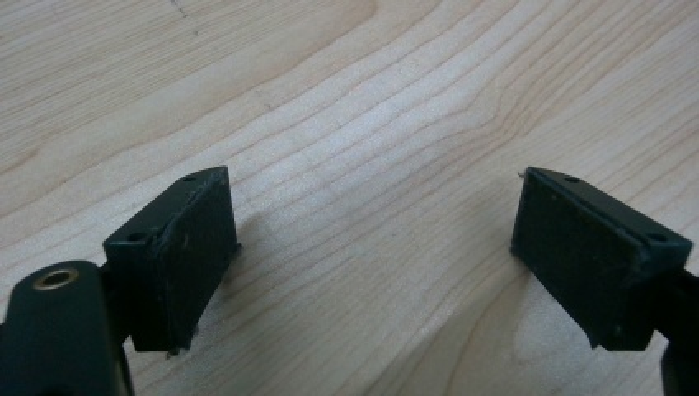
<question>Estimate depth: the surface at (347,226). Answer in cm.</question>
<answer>10.6 cm.</answer>
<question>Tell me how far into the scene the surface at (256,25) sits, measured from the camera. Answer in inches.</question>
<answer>5.5 in.</answer>
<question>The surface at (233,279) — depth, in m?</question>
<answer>0.099 m.</answer>
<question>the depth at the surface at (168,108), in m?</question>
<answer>0.123 m.</answer>
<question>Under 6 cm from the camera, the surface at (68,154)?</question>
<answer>No.</answer>
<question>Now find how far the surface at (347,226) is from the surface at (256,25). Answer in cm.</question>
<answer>9.0 cm.</answer>
